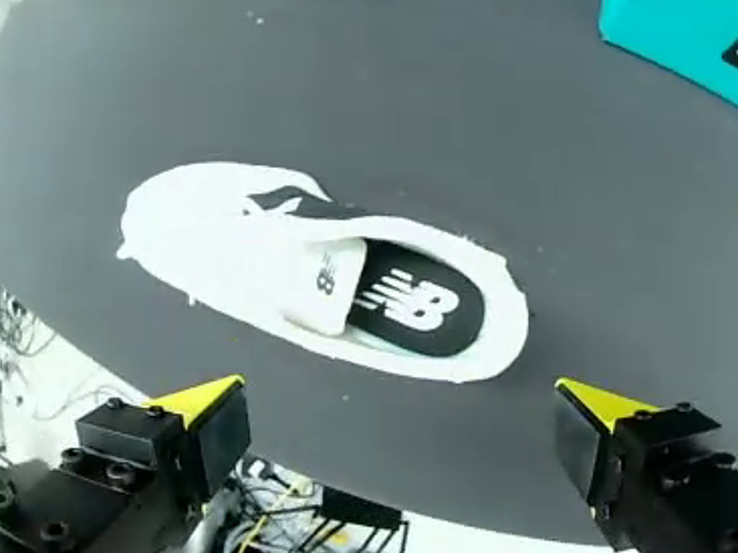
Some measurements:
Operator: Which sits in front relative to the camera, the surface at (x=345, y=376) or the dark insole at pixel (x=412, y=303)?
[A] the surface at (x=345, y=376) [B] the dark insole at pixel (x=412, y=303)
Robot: B
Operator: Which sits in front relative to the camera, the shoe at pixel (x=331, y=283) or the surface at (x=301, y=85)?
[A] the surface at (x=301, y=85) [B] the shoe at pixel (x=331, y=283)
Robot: B
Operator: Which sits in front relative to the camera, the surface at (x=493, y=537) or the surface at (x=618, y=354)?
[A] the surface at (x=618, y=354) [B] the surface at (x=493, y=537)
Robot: A
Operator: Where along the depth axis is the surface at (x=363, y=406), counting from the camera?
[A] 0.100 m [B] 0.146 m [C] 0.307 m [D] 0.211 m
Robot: C
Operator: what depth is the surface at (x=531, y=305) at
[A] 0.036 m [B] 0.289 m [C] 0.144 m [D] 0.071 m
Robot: B
